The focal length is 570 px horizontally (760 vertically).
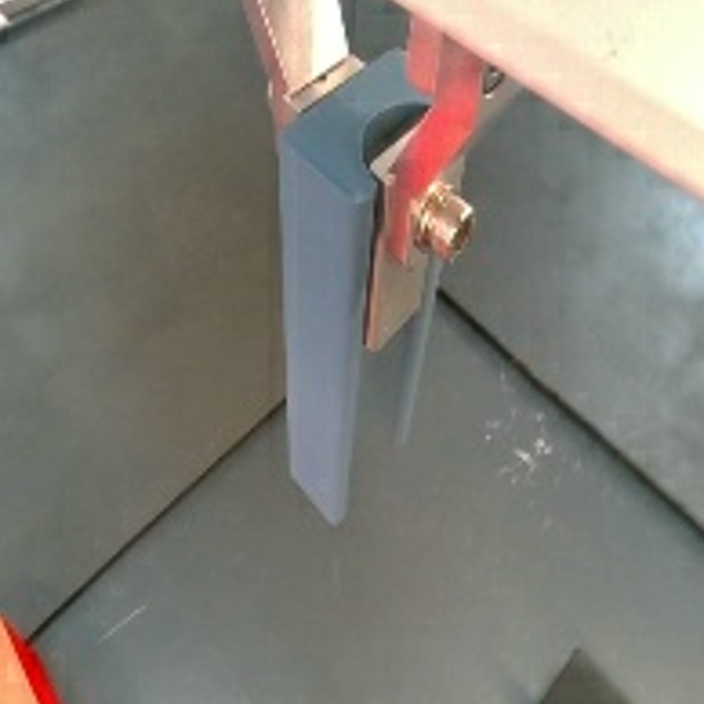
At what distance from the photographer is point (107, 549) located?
31.8 centimetres

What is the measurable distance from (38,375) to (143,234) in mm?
84

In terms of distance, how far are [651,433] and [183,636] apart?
11.87 inches

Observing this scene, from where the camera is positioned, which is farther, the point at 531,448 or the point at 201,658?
the point at 531,448

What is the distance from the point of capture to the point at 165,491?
0.337 metres

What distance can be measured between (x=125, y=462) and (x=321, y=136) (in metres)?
0.250

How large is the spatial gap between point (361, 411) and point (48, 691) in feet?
0.733

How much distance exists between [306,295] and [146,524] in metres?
0.237

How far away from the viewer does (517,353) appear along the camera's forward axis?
41.1cm

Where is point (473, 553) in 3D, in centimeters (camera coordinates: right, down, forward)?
(7.3, 9.2, 34.6)

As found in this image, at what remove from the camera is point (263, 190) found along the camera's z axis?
0.372m

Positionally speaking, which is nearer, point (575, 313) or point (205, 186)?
point (205, 186)

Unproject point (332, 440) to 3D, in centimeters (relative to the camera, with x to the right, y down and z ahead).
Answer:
(-0.6, 2.0, 16.9)

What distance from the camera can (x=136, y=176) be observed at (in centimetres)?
32.5

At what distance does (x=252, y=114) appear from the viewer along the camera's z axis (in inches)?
14.39

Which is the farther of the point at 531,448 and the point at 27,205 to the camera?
the point at 531,448

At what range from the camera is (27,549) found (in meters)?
0.293

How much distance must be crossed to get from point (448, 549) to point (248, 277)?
17.9 cm

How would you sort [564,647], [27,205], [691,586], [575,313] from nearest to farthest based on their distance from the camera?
[27,205] < [564,647] < [691,586] < [575,313]

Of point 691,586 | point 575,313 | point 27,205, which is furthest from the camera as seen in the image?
point 575,313

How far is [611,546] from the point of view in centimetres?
35.4

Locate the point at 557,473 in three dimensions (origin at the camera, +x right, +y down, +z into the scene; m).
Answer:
(0.134, 0.060, 0.377)

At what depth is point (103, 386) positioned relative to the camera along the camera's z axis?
0.316m
